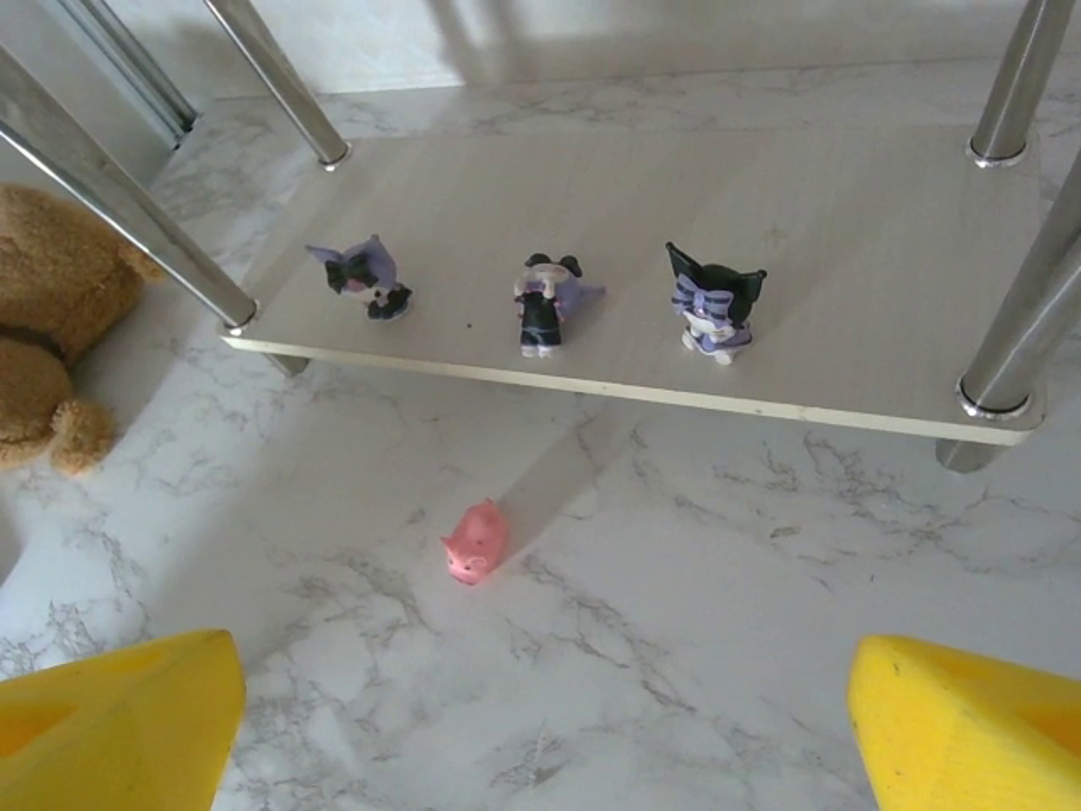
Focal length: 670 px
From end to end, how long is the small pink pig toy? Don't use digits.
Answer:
forty-four millimetres
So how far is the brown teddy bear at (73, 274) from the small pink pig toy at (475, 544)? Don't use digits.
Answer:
four hundred thirty-one millimetres
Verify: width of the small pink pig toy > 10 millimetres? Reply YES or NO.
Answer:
YES
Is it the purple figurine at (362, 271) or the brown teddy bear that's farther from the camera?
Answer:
the brown teddy bear
